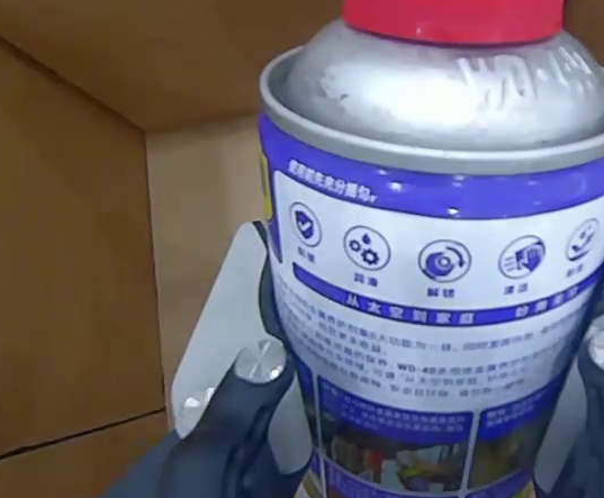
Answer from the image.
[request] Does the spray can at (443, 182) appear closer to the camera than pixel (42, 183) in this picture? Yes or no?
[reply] yes
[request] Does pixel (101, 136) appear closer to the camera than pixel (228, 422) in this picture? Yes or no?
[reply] no
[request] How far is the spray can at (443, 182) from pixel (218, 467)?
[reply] 0.049 m
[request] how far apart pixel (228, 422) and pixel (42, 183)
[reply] 0.172 m
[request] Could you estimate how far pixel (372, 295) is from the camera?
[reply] 0.076 m
